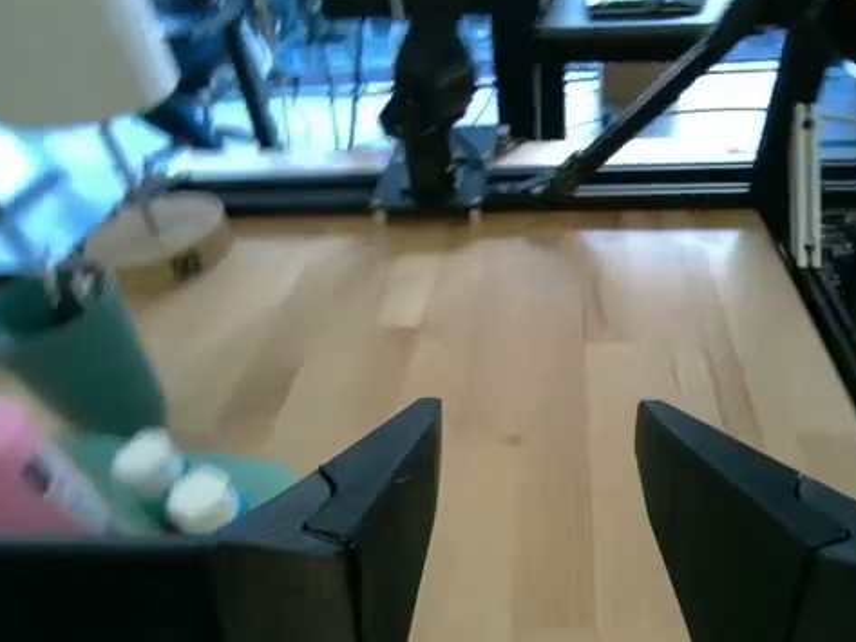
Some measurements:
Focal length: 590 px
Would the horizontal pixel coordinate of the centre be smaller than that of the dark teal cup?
No
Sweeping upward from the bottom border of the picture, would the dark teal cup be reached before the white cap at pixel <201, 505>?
No
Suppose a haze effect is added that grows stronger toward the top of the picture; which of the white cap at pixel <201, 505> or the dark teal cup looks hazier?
The dark teal cup
